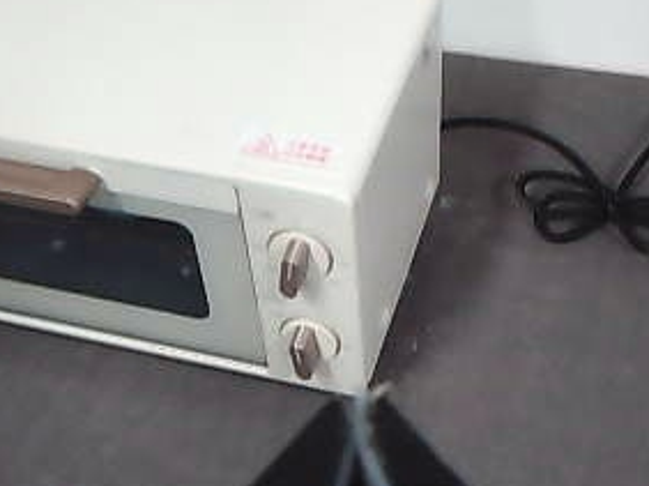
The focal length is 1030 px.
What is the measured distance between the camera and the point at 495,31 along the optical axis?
2.967ft

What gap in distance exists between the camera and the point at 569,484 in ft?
2.06

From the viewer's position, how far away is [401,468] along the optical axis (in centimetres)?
10.7

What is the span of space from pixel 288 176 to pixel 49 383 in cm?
26.7

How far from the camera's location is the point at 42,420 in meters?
0.68

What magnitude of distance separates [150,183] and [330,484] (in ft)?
1.51

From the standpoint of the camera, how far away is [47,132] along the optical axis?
55.8 centimetres

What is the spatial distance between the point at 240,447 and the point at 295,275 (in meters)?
0.16

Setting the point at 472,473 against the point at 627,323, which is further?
the point at 627,323

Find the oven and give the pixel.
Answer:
[100,143]

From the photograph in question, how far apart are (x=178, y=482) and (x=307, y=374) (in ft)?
0.36

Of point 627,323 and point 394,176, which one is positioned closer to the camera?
point 394,176

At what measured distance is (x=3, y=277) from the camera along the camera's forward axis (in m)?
0.67

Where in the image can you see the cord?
(604, 194)

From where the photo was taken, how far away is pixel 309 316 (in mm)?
596

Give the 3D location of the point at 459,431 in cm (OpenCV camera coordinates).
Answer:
(8.5, 12.0, 65.7)

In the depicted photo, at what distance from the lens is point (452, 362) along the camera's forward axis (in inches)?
27.35

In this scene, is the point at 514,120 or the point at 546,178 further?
the point at 514,120

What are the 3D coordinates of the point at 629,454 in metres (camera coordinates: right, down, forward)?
(0.189, 0.131, 0.641)
